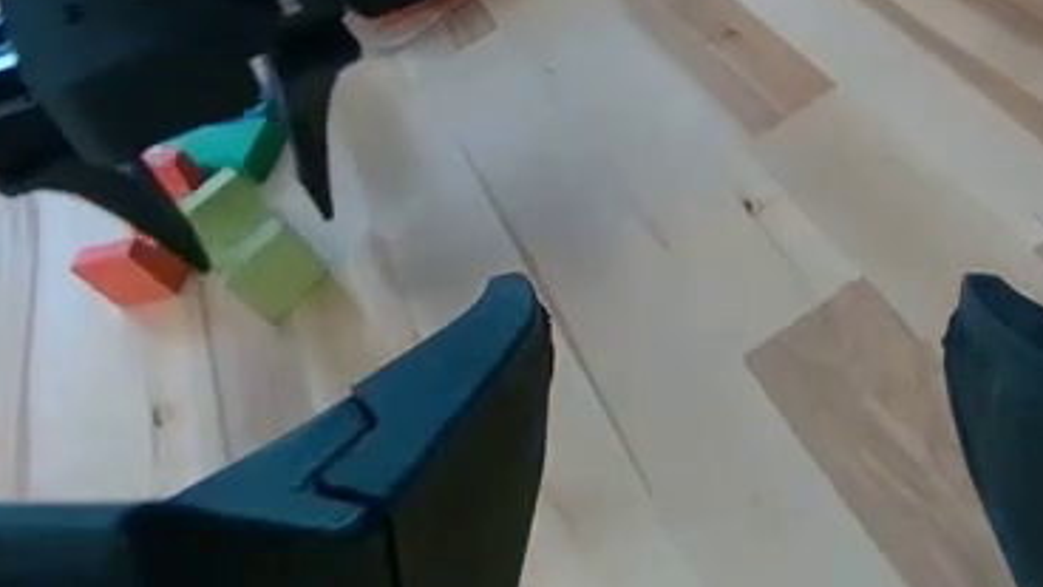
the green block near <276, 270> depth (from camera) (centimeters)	35
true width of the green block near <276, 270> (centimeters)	3
